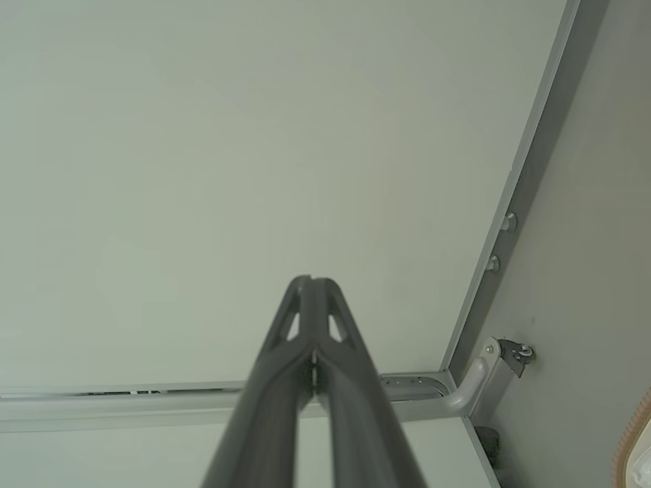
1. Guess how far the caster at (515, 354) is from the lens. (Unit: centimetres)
around 74.0 centimetres
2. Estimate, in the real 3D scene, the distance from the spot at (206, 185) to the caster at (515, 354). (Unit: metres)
around 0.616 metres
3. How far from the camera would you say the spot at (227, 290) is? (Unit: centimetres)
around 76.1 centimetres
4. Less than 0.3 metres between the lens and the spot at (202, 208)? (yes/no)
no
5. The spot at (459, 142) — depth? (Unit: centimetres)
around 67.0 centimetres
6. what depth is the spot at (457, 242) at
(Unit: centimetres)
around 77.7 centimetres
